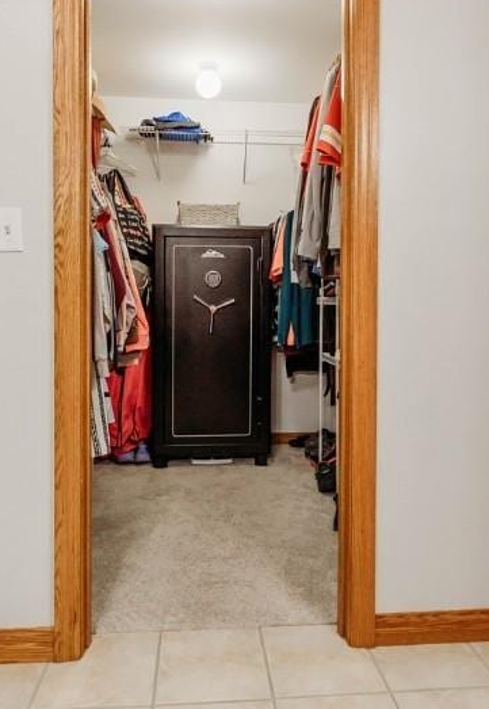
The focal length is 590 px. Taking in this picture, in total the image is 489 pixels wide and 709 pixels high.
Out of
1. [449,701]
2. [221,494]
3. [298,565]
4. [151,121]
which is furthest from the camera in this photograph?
[151,121]

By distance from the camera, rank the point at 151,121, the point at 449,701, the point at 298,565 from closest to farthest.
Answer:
the point at 449,701 < the point at 298,565 < the point at 151,121

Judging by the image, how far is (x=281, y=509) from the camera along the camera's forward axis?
2894mm

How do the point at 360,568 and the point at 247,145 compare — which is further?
the point at 247,145

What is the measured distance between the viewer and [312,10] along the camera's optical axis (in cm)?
282

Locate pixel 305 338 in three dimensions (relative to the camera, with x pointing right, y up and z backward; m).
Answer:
(0.36, 0.10, -3.53)

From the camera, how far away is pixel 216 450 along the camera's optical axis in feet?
12.0

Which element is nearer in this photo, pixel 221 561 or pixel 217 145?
pixel 221 561

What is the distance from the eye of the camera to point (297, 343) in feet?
11.6

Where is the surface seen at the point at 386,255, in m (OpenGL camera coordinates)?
(0.40, 0.28, -1.66)

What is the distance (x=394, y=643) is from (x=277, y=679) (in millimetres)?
382

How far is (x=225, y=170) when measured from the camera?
4.19 meters

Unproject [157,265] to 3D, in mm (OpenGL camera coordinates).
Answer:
(-520, 539, -3496)

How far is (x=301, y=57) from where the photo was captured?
336cm

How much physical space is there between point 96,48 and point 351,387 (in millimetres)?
2654

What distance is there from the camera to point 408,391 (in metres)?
1.70

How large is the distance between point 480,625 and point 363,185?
131 centimetres

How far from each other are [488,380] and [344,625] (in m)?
0.83

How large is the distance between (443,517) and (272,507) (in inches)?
50.5

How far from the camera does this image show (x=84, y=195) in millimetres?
1587

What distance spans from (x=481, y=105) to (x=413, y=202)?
1.13 ft

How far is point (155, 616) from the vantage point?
6.20 feet

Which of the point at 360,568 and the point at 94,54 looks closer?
the point at 360,568
